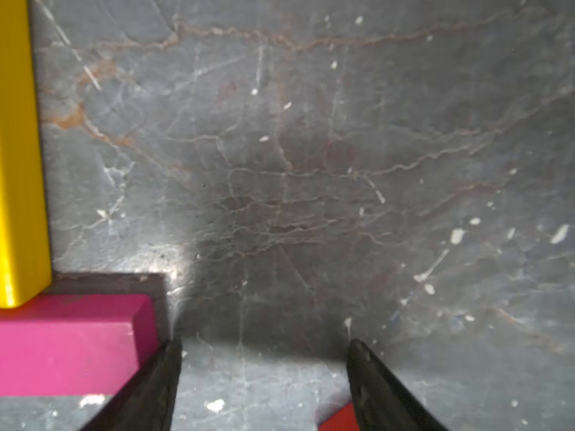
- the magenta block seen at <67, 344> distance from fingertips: 6.8 cm
